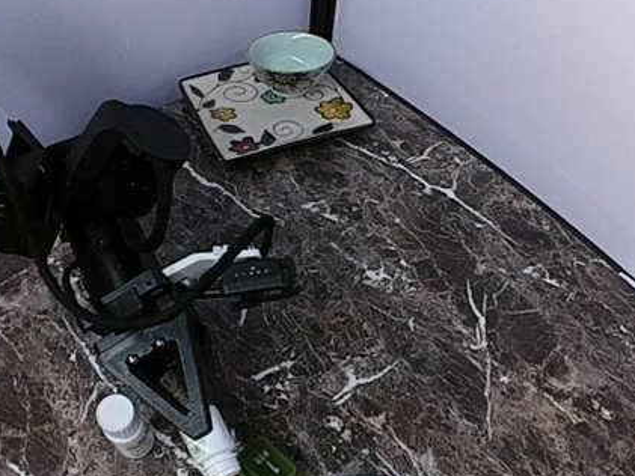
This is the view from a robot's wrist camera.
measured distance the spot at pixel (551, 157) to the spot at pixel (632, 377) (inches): 11
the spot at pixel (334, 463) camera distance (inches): 15
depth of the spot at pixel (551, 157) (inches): 23
